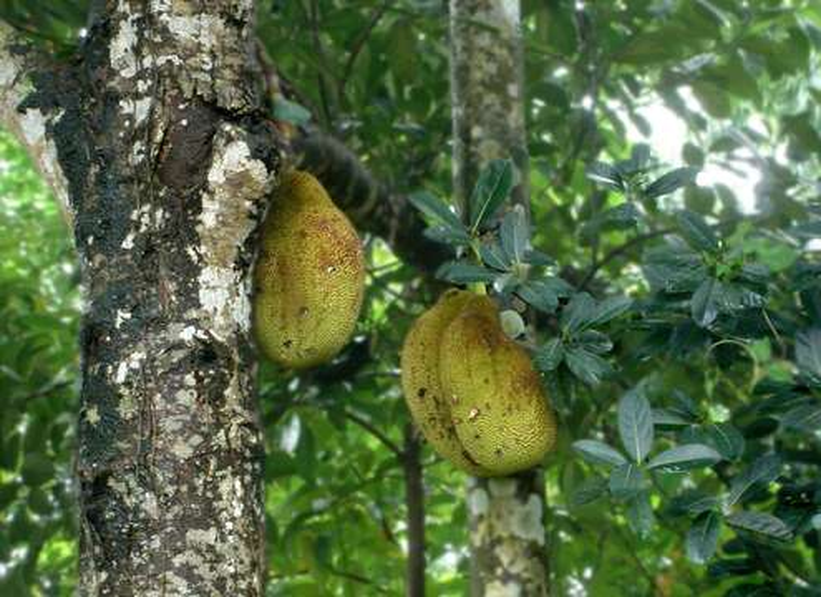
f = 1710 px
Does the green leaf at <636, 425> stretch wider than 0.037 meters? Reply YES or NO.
YES
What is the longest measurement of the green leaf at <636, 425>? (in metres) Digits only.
0.12
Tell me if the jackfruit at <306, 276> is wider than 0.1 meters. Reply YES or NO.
YES
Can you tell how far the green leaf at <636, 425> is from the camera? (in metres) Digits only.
2.91
